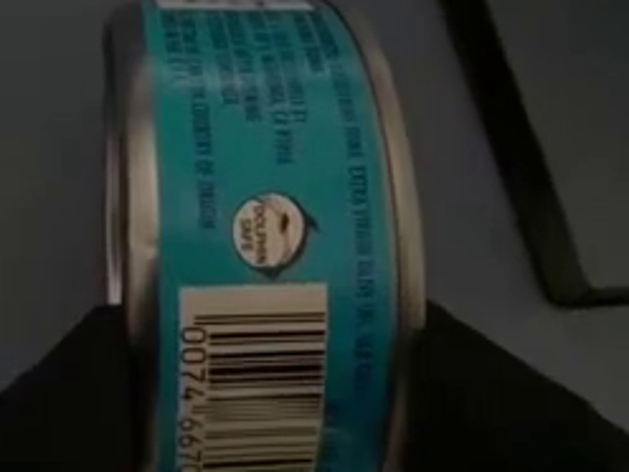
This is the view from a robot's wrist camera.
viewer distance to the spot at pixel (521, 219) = 19.8 centimetres.
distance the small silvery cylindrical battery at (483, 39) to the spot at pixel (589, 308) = Not visible.
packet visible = No.
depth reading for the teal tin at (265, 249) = 9.2 centimetres.
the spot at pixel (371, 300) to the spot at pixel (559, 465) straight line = 3.2 centimetres.
